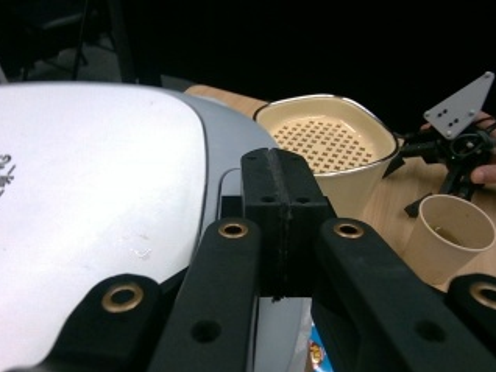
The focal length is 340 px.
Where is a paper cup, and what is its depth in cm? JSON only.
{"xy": [454, 231], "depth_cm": 38.2}
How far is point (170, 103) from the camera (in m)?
0.17
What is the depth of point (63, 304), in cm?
9.7
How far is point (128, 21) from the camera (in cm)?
126.0
